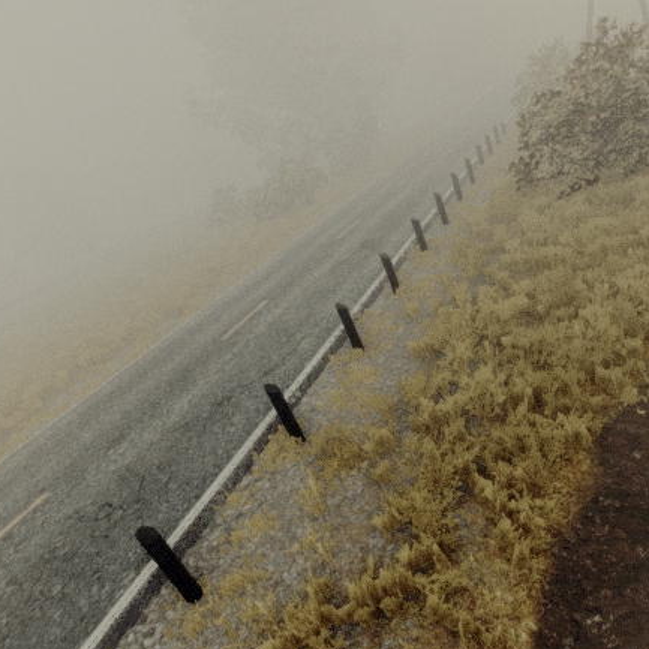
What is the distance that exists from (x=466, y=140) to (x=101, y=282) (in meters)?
26.8

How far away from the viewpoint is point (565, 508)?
4562mm

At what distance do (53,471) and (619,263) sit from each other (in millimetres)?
10878

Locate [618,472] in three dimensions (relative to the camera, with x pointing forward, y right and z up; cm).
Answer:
(468, 307, -155)

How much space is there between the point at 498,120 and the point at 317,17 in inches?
693

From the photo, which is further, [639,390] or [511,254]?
[511,254]

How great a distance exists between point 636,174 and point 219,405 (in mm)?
11659

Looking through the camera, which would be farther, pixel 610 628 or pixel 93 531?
pixel 93 531

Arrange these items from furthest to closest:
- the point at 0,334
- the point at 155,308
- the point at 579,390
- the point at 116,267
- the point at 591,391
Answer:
the point at 116,267, the point at 0,334, the point at 155,308, the point at 591,391, the point at 579,390

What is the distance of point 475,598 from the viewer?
13.3ft

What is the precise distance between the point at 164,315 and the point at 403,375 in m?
12.8

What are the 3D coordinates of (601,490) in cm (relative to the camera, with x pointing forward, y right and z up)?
(457, 283, -169)

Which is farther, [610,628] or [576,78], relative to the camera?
[576,78]

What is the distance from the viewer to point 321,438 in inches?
241

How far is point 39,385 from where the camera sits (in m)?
15.8

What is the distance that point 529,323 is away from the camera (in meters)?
7.92

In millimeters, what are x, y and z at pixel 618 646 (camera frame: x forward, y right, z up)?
(3362, 2242, -2457)

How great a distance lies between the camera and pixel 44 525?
24.9 feet

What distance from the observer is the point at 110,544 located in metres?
6.52

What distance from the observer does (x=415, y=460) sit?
5.84 meters

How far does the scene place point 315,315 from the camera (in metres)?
11.5

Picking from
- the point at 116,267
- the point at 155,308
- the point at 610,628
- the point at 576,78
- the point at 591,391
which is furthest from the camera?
the point at 116,267
